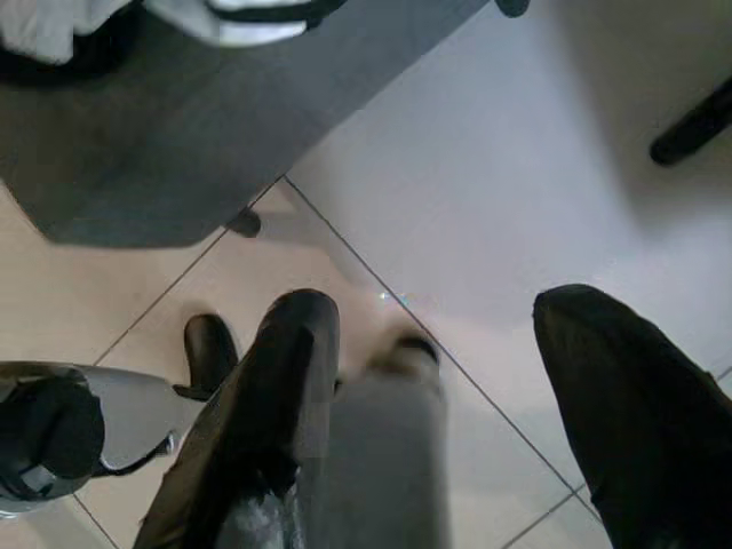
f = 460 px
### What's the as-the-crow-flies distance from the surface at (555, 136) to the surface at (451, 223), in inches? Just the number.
6.7

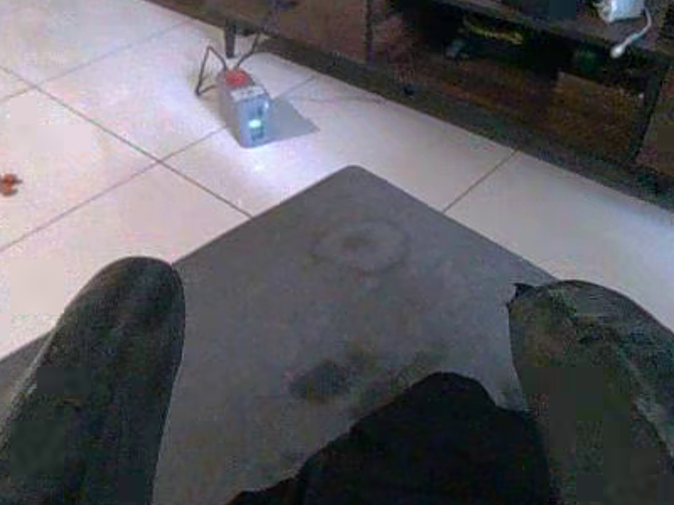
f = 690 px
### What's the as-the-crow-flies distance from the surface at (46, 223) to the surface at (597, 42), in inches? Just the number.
41.1

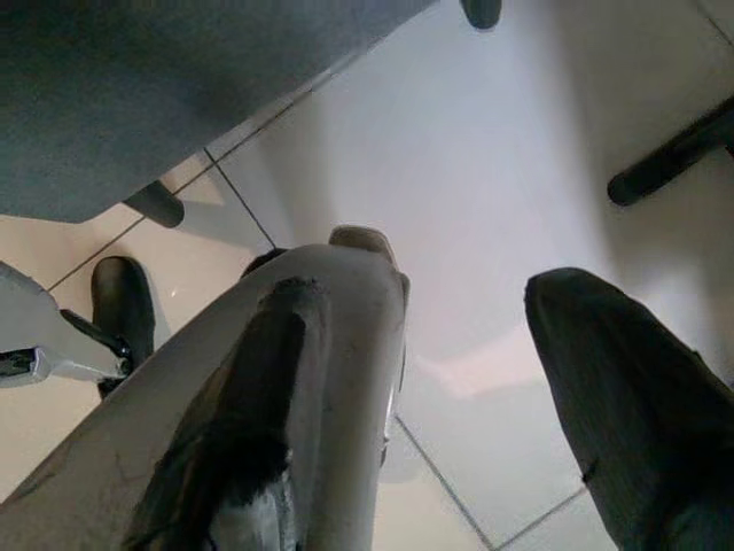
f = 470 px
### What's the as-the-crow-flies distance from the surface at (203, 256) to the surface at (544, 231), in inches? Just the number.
16.1

